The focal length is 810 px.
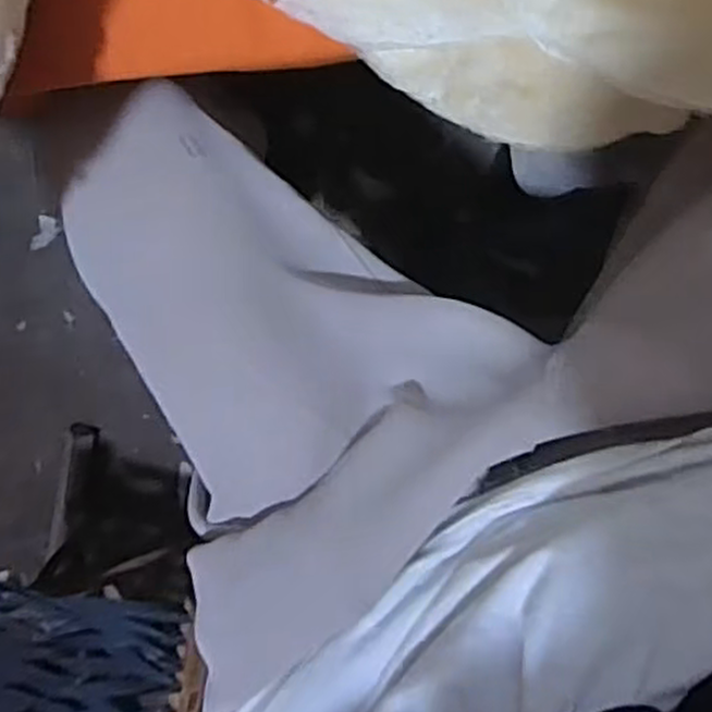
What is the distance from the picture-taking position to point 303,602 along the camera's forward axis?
45.1cm

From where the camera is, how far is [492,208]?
3.164 ft

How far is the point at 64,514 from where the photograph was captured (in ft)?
3.520

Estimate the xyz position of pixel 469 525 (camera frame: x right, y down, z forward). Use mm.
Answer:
(59, 81, 443)

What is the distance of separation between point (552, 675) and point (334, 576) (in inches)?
4.73

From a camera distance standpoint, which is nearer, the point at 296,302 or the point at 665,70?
the point at 665,70

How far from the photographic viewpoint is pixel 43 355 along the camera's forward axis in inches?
40.80

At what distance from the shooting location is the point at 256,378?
1.600 ft

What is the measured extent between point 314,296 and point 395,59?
15.2cm

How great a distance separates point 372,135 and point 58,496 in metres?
0.598

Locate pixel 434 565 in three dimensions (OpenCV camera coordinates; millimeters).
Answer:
(41, 100, 440)

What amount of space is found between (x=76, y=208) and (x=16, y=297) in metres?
0.601

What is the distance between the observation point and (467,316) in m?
0.504

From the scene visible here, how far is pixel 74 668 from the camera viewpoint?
0.876 metres

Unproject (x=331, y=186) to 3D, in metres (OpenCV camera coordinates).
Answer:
(-0.030, -0.212, 0.969)

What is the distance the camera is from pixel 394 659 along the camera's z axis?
16.82 inches

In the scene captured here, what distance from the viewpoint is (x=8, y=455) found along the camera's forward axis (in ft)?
3.564

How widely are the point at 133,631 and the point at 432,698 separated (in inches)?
20.21

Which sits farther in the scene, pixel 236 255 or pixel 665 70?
pixel 236 255

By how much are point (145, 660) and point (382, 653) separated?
1.658 ft
